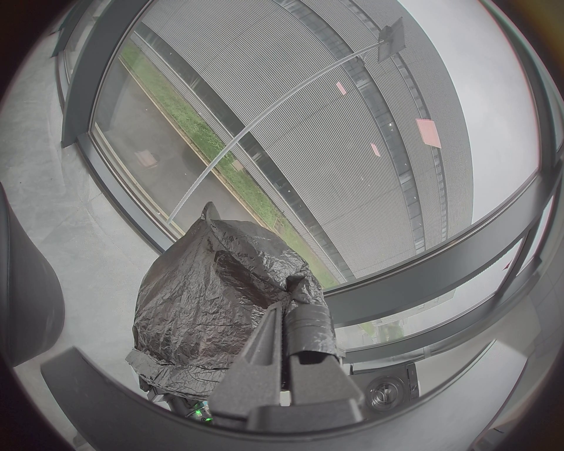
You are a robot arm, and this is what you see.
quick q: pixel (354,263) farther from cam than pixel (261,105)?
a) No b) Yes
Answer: b
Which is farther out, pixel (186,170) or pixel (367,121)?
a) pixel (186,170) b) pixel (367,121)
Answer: a
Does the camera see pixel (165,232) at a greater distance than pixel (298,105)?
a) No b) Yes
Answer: b
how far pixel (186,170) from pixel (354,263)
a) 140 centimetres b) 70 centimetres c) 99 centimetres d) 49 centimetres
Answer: b
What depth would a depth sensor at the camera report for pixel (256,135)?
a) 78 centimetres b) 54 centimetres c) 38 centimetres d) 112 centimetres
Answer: c
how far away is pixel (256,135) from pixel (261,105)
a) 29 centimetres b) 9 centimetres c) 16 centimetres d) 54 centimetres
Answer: b
